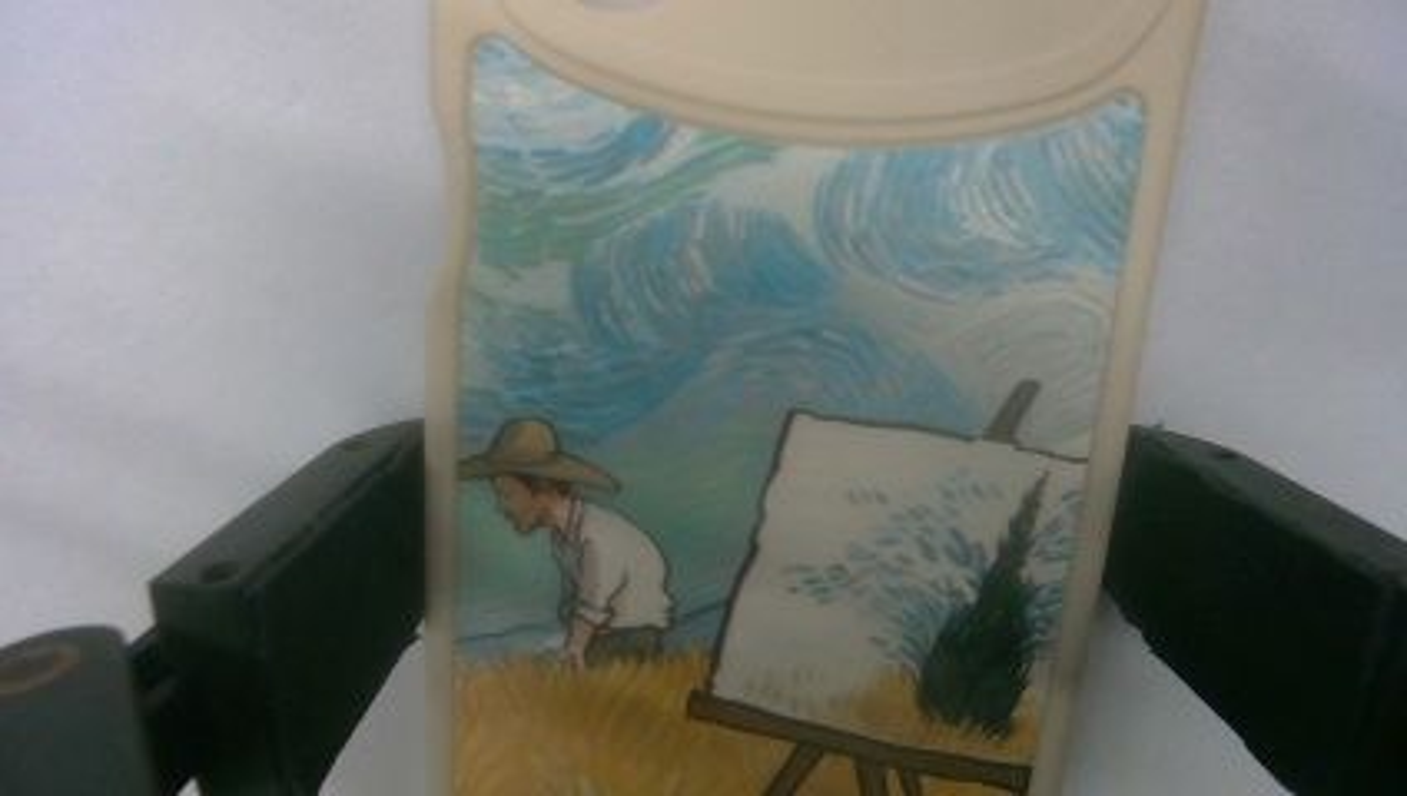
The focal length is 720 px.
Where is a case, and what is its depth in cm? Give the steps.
Location: (781, 412)
Edges: (429, 398), (1129, 398)
Apparent size = 1129 - 429 = 700 px
Physical size ~ 7.4 cm
Depth = focal length * physical size / apparent size = 720 * 7.4 / 700 = 7.6 cm
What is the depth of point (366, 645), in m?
0.071
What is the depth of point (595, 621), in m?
0.078
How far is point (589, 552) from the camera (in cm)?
7.7
